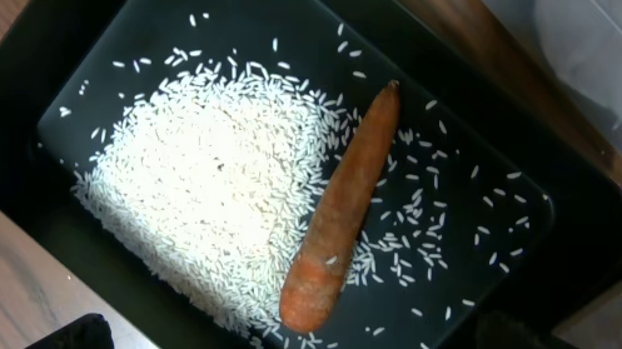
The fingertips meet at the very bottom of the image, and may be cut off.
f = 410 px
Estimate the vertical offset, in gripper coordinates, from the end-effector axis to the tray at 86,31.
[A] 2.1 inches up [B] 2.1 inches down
A
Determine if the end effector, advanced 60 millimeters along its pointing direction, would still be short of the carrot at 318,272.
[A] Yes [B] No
A
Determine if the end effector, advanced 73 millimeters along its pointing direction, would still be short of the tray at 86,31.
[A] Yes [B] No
A
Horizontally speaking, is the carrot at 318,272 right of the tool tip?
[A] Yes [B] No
A
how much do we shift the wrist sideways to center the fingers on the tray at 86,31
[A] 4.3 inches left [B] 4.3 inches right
A
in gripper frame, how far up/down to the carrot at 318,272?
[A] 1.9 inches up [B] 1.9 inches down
B
